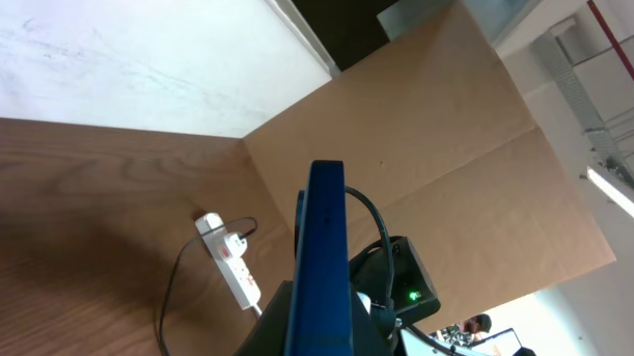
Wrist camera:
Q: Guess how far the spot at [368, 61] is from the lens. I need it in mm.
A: Estimated at 980 millimetres.
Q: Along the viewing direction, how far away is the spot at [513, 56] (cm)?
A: Looks like 306.3 centimetres.
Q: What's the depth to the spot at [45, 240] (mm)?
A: Maybe 410 millimetres.
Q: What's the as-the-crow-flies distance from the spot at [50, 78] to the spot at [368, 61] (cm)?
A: Somewhere around 77.1 centimetres.
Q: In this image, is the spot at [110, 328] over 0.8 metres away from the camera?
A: No.
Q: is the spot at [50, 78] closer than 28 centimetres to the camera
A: No.
